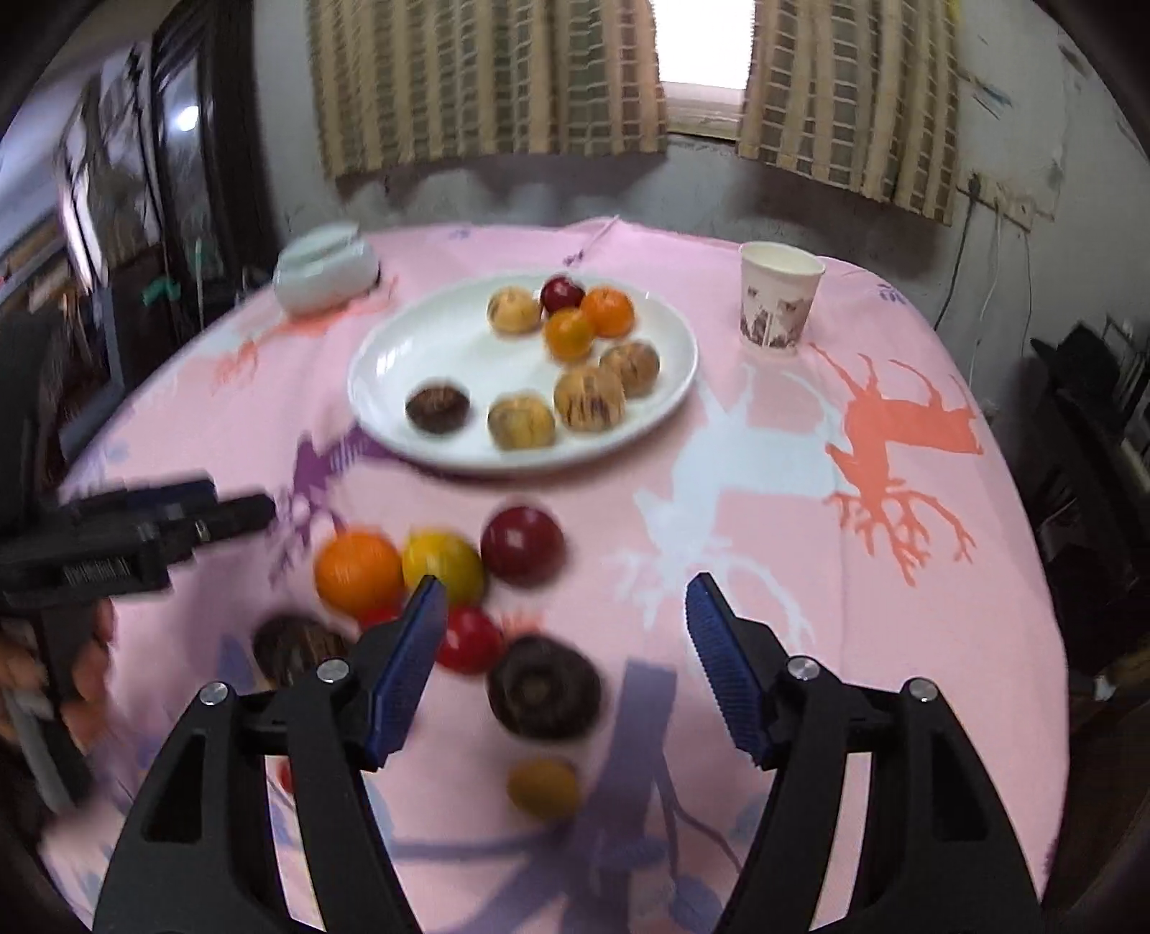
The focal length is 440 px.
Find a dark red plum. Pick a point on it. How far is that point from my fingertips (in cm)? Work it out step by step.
Where the fingertips would meet: pixel (573, 590), depth ≈ 12.9 cm
Dark red plum: pixel (522, 543), depth ≈ 19.6 cm
Forward = object depth - fingertip depth = 19.6 - 12.9 = 6.7 cm
Right of the fingertips ≈ -2.2 cm
Down from the fingertips ≈ -0.3 cm
Total distance = √(forward² + right² + down²) = √(6.7² + (-2.2)² + (-0.3)²) = 7.1 cm
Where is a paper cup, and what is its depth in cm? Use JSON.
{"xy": [780, 310], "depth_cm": 29.9}
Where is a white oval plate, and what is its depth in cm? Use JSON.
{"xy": [403, 360], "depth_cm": 34.0}
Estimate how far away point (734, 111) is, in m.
0.658
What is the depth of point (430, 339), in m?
0.361
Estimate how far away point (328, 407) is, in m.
0.311
